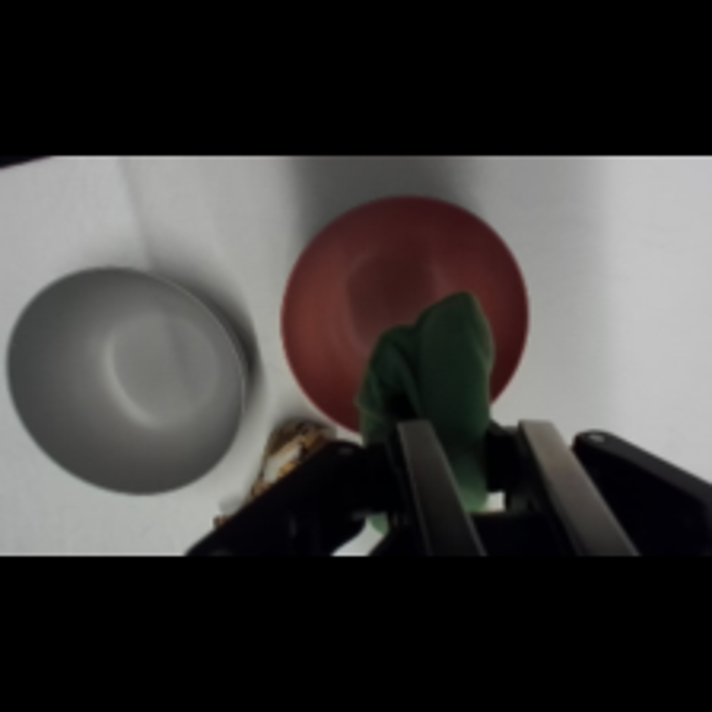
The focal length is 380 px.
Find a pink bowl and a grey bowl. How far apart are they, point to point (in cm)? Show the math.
Pink bowl: at (367, 303), depth ≈ 31.9 cm
Grey bowl: at (128, 376), depth ≈ 33.5 cm
Gap in the image plane ≈ 21.6 cm
Depth gap = 33.5 - 31.9 = 1.6 cm
Straight-line distance = √(gap in the image plane² + depth gap²) = √(21.6² + 1.6²) = 21.7 cm
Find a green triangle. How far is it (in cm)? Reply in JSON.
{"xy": [430, 379], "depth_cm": 13.0}
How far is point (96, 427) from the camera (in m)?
0.32
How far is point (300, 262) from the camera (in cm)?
26.0
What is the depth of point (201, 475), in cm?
29.5
